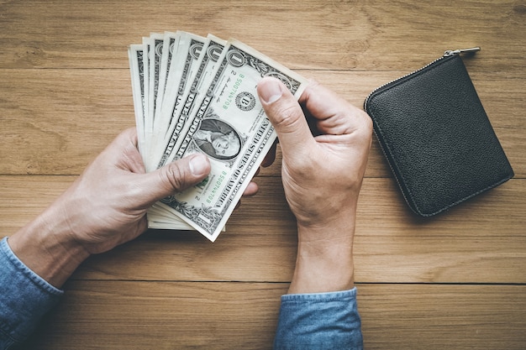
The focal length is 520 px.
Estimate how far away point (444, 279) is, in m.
0.465
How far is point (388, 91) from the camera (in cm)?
44.7
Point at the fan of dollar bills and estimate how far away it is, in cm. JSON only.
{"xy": [202, 120], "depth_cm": 41.9}
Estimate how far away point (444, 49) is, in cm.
46.7
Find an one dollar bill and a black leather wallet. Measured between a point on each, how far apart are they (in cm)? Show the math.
One dollar bill: pixel (228, 135), depth ≈ 42.1 cm
Black leather wallet: pixel (437, 137), depth ≈ 44.8 cm
Gap across the image ≈ 18.0 cm
Depth gap = 44.8 - 42.1 = 2.7 cm
Distance = √(gap across the image² + depth gap²) = √(18.0² + 2.7²) = 18.2 cm
